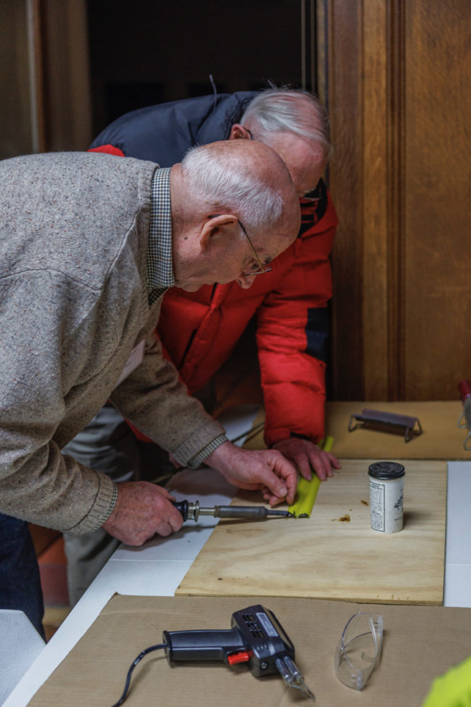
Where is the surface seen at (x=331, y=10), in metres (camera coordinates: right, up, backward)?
(0.27, 0.96, -1.89)

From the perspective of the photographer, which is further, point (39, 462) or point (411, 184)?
point (411, 184)

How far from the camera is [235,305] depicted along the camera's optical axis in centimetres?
165

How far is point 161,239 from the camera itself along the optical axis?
106 centimetres

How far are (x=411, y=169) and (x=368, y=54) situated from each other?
34 cm

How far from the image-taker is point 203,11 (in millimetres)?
1999

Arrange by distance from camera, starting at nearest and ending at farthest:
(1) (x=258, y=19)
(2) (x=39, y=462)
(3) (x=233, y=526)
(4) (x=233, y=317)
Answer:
1. (2) (x=39, y=462)
2. (3) (x=233, y=526)
3. (4) (x=233, y=317)
4. (1) (x=258, y=19)

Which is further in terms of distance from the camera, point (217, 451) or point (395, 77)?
point (395, 77)

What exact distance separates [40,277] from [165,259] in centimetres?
24

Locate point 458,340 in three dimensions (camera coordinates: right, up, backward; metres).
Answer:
(0.67, 0.04, -2.04)

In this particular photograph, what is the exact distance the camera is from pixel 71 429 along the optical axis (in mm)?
1181

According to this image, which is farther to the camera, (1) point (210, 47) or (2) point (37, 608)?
(1) point (210, 47)

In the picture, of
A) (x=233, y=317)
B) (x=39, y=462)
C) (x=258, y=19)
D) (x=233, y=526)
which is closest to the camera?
(x=39, y=462)

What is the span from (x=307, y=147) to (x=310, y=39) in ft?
2.32

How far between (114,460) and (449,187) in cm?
123

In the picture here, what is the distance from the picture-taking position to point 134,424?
4.72 ft

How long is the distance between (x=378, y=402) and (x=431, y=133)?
2.57 feet

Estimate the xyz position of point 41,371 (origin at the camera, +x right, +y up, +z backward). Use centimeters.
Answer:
(-26, -2, -90)

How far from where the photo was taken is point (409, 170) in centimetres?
196

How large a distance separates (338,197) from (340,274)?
0.75 ft

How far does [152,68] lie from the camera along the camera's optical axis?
81.7 inches

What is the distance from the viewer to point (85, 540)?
1.96 metres

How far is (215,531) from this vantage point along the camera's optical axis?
1188 mm
